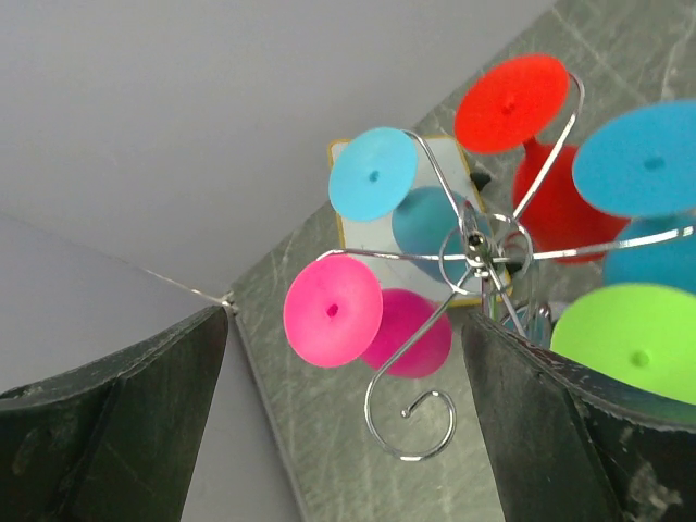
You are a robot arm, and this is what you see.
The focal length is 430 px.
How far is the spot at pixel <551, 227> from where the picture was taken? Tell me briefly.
The spot at pixel <551, 227> lies at roughly 33.6 cm from the camera.

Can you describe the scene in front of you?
A shiny wire stand with curled arms is on a grey-green marbled surface, with colourful pink, blue, red and green cup-like items around it. A pale rectangular item with a yellowish edge lies behind it, and plain grey walls meet in a corner. Two dark gripper fingers reach in from the bottom of the view.

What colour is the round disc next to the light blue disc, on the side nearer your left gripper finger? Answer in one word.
Pink

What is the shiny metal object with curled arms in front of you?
A wire rack or stand

